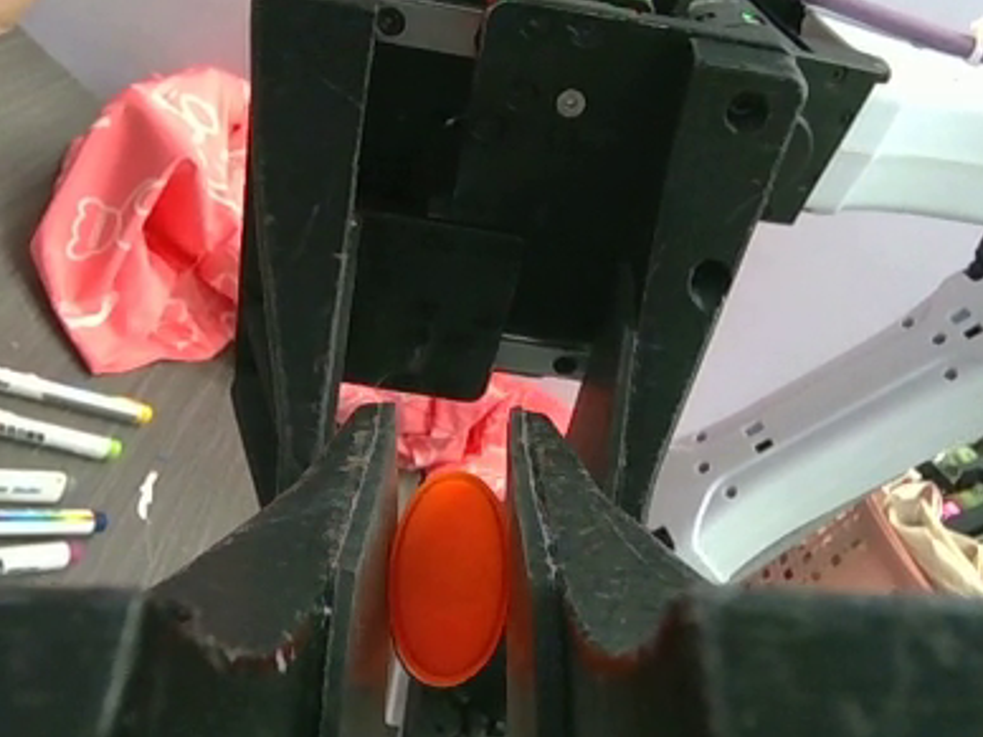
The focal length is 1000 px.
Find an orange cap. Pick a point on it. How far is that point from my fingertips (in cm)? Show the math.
Where the fingertips would meet: at (442, 428), depth ≈ 14.9 cm
Orange cap: at (447, 566), depth ≈ 11.9 cm
Ahead = object depth - fingertip depth = 11.9 - 14.9 = -3.0 cm
Right of the fingertips ≈ 0.1 cm
Down from the fingertips ≈ 1.3 cm
Straight-line distance = √(ahead² + right² + down²) = √((-3.0)² + 0.1² + 1.3²) = 3.3 cm
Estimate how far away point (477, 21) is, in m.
0.190
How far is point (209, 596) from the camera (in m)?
0.077
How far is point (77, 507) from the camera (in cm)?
41.8
